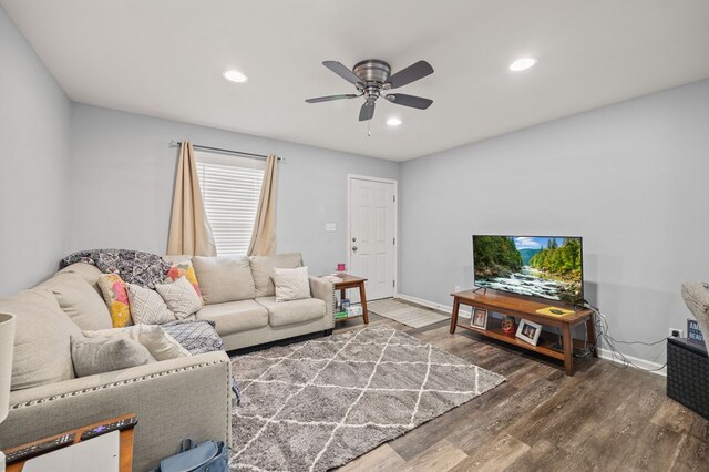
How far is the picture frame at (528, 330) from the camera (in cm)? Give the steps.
Opposite edges: (517, 328), (539, 336)
Real span ≈ 24.2 cm
Span in the image = √((539 - 517)² + (336 - 328)²) = 23 px
Focal length ≈ 300 px
Distance from the camera = focal length · real span / span in the image = 300 · 24.2 / 23 = 315.7 cm
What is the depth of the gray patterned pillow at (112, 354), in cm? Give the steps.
Opposite edges: (72, 368), (150, 353)
Real span ≈ 33.3 cm
Span in the image = √((150 - 72)² + (368 - 353)²) = 79 px
Distance from the camera = focal length · real span / span in the image = 300 · 33.3 / 79 = 126.5 cm
